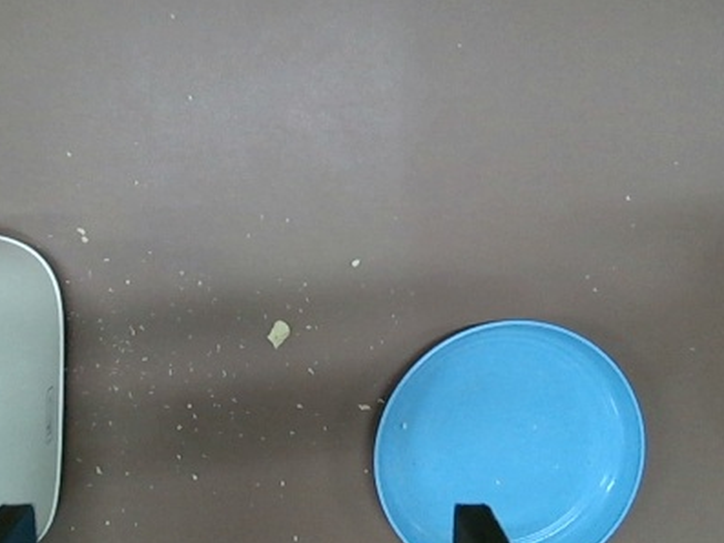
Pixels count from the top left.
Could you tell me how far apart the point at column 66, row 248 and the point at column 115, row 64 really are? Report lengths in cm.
13.4 centimeters
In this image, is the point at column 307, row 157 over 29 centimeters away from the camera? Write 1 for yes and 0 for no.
1
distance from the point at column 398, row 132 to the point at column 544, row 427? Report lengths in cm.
24.4 centimeters
